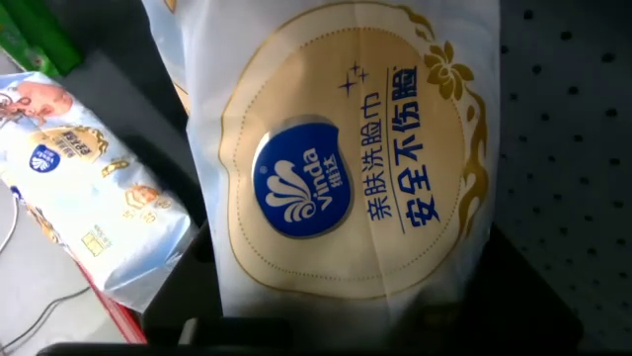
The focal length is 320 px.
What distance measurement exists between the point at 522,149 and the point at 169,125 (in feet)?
1.203

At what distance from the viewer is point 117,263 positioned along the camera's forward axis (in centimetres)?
20.4

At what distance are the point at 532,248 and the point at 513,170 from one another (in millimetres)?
76

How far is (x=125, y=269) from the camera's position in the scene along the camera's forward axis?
0.205m

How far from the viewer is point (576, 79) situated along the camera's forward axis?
0.206 meters

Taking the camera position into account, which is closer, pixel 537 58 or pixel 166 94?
pixel 537 58

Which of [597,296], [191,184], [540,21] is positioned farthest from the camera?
[191,184]

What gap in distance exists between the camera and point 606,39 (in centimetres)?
18.8

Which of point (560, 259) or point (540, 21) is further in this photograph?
point (560, 259)

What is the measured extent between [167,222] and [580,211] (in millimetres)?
297

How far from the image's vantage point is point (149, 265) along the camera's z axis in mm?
210

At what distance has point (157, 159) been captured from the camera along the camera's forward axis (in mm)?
367

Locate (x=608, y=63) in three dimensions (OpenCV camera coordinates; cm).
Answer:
(17.5, -6.7, 19.3)

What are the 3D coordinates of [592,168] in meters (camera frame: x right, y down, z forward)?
(0.191, -0.006, 0.223)

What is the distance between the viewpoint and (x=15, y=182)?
23.5 centimetres

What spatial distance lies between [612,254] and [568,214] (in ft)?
0.129

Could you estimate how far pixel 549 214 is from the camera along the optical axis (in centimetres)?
25.9

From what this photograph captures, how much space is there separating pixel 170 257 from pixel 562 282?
12.41 inches

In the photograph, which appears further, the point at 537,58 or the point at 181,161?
the point at 181,161

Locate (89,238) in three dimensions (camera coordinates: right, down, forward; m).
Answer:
(-0.144, 0.039, 0.210)

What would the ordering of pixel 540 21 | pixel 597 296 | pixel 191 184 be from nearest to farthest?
pixel 540 21, pixel 597 296, pixel 191 184

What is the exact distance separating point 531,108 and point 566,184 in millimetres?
63

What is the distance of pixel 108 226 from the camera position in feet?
0.703
